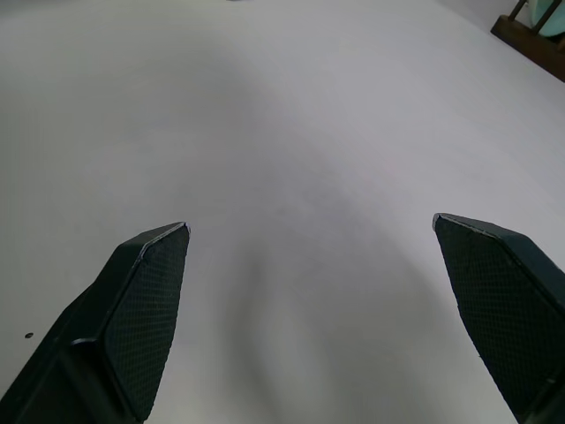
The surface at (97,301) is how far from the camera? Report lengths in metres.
0.061 m
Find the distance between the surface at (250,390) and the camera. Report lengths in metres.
0.130 m
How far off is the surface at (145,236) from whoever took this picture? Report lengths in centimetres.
8.2 cm
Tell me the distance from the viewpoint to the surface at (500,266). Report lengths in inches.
2.8 in
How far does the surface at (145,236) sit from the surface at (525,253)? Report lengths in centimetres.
8.2 cm
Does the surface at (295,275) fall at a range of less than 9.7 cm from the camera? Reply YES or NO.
NO
